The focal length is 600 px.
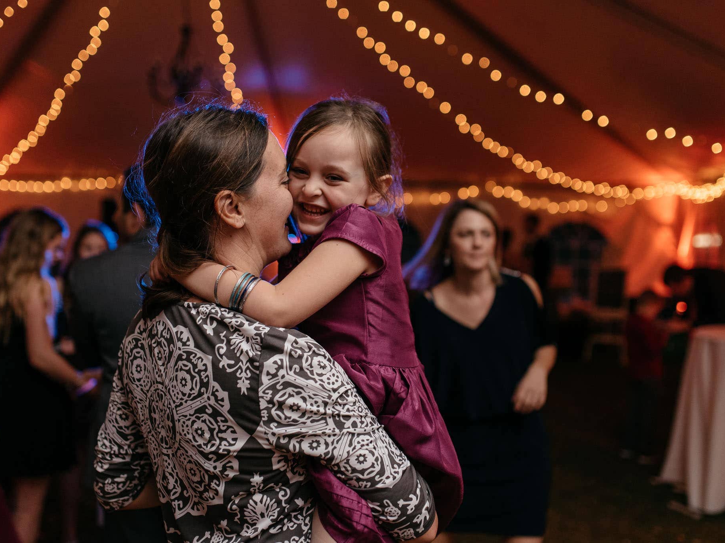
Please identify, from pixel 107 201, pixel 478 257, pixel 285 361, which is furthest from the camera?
pixel 107 201

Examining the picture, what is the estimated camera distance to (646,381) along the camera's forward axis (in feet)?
14.8

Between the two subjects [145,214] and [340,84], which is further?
[340,84]

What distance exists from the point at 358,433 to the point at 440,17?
15.4 ft

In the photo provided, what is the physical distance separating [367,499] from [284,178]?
0.54 m

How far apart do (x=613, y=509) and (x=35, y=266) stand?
11.4 ft

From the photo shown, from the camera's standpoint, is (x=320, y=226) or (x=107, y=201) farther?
(x=107, y=201)

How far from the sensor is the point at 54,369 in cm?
254

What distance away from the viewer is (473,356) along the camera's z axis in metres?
2.23

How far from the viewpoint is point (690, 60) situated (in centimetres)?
447

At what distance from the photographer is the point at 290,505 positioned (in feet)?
3.16

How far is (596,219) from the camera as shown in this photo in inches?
394

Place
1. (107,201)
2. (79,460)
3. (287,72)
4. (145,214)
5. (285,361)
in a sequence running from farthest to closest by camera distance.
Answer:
(287,72) → (107,201) → (79,460) → (145,214) → (285,361)

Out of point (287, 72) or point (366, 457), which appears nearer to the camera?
point (366, 457)

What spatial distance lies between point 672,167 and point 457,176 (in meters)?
2.88

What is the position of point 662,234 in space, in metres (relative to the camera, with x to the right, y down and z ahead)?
(4.71, -0.59, 9.53)

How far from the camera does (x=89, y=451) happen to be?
6.83 feet

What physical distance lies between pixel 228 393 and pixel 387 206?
2.23 feet

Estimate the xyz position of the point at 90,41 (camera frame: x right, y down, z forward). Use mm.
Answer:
(-1976, -1675, 4277)

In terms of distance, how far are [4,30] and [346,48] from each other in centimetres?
364

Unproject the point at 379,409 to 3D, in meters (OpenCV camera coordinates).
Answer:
(0.03, 0.26, 1.12)

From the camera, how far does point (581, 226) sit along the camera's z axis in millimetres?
10094

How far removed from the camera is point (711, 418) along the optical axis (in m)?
3.64
